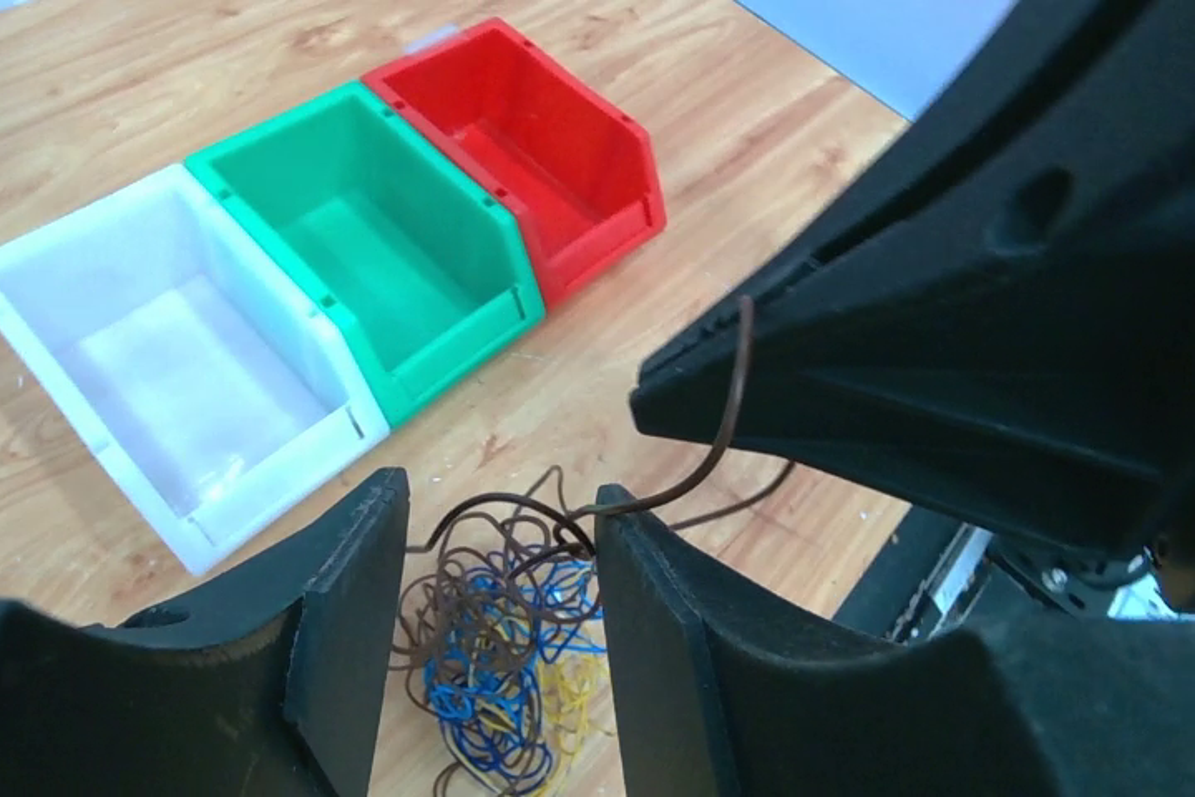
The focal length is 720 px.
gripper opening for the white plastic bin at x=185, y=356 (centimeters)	11.9
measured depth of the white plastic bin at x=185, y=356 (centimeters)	41.7
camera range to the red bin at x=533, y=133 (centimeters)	51.5
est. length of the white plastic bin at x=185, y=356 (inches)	7.3
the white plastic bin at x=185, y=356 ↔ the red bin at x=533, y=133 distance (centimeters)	28.4
